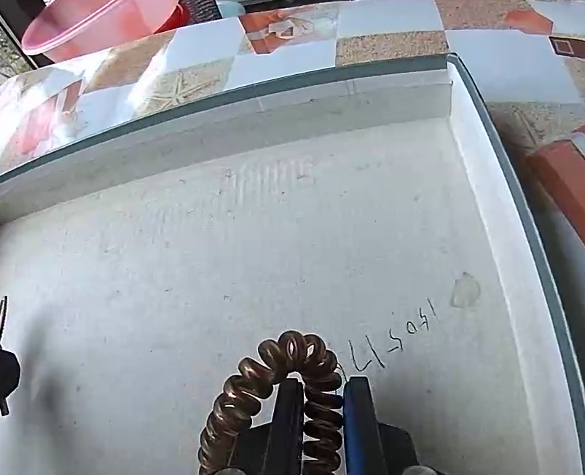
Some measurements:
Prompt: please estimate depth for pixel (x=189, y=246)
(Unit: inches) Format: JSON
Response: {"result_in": 7.3}

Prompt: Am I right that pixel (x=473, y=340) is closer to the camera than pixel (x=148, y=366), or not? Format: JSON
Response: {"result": true}

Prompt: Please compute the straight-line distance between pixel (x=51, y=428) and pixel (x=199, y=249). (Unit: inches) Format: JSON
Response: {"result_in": 4.0}

